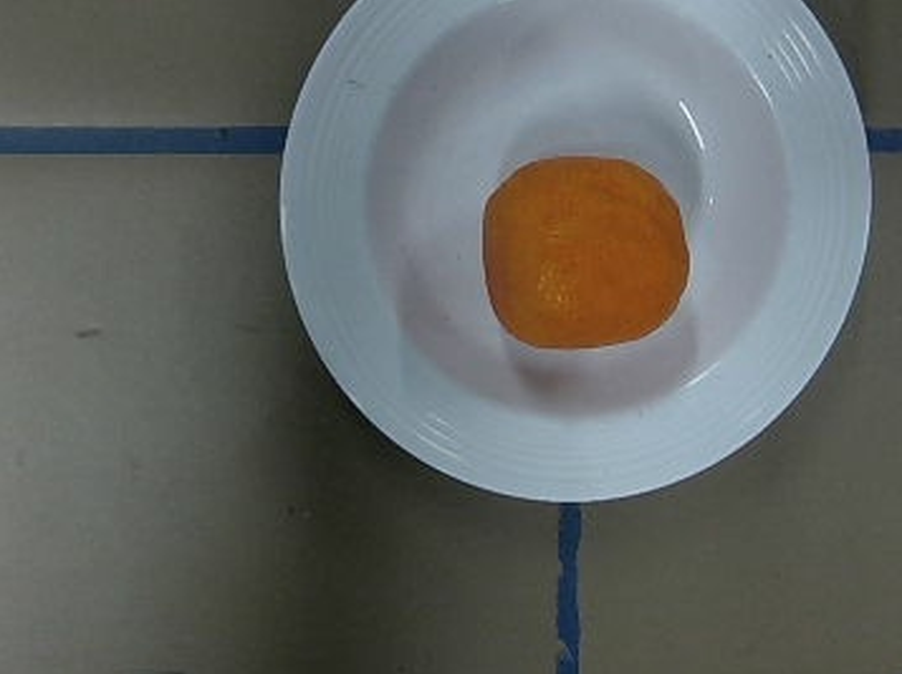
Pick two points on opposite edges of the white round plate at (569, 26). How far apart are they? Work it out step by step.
Real size: about 22.2 cm
Edges: (281, 200), (867, 200)
Apparent size = 867 - 281 = 586 px
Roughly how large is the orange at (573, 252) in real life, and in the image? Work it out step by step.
Real size: about 7.2 cm
Edges: (483, 252), (688, 252)
Apparent size = 688 - 483 = 205 px
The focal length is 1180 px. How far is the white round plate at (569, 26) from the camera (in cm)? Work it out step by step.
Distance from the camera = focal length * real size / apparent size = 1180 * 22.2 / 586 = 44.7 cm
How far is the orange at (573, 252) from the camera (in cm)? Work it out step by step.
Distance from the camera = focal length * real size / apparent size = 1180 * 7.2 / 205 = 41.4 cm
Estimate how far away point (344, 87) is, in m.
0.424
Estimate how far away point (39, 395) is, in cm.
45.9
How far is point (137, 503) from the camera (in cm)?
46.9
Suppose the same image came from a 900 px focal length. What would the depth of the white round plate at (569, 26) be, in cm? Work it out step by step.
Distance from the camera = focal length * real size / apparent size = 900 * 22.2 / 586 = 34.1 cm
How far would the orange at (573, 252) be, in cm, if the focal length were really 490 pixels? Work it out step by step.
Distance from the camera = focal length * real size / apparent size = 490 * 7.2 / 205 = 17.2 cm
